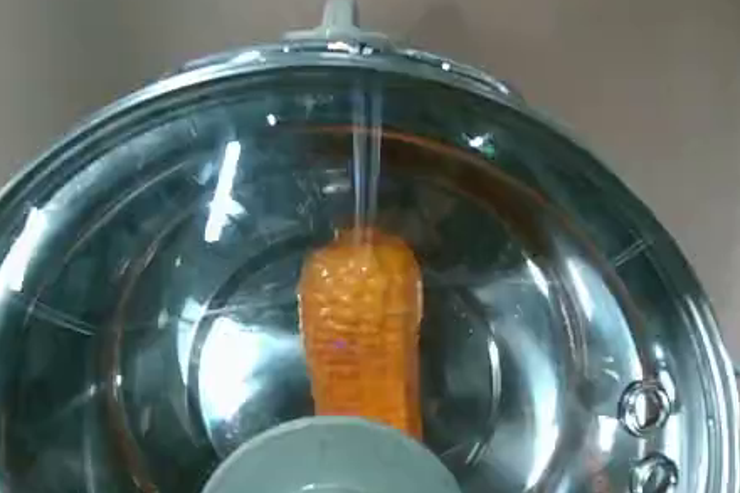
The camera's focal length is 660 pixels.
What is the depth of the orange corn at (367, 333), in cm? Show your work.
Physical size ≈ 4.1 cm
Edges: (301, 333), (417, 333)
Size in the image = 417 - 301 = 116 px
Depth = focal length · physical size / size in the image = 660 · 4.1 / 116 = 23.3 cm
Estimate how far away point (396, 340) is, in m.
0.230
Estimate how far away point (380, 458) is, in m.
0.150
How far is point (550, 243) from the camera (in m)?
0.218
